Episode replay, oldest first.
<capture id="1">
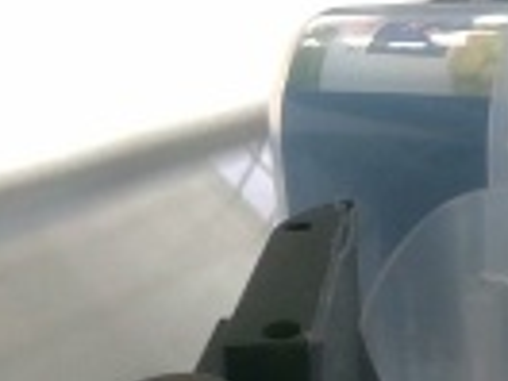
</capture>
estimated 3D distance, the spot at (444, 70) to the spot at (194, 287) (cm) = 29.4
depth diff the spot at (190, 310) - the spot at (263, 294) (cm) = 30.5
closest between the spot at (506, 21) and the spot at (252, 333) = spot at (252, 333)
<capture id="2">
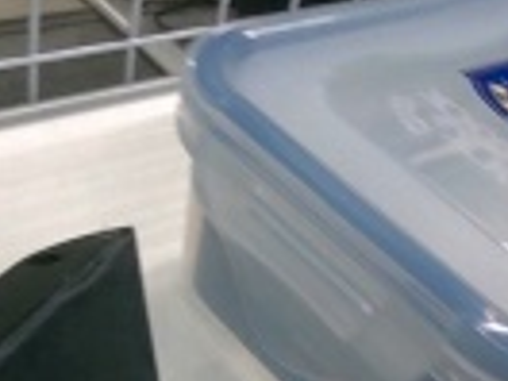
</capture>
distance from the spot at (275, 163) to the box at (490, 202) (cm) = 3.5
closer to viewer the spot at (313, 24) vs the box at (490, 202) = box at (490, 202)
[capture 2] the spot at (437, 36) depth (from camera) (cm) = 17.1
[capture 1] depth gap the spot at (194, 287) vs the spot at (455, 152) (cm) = 28.4
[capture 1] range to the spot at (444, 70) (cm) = 12.6
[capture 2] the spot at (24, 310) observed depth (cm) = 9.1
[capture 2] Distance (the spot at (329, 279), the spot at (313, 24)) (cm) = 5.5
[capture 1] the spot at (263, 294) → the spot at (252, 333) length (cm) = 0.9
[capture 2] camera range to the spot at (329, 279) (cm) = 13.4
